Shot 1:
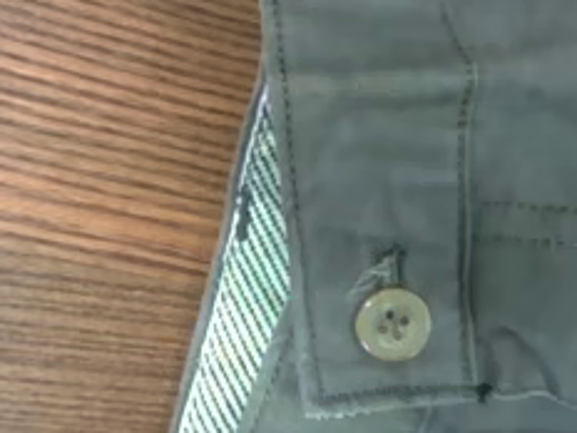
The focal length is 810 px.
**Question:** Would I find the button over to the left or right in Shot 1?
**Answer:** right

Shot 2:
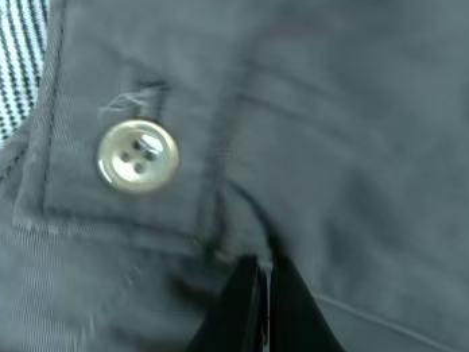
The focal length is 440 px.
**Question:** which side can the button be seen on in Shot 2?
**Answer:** left

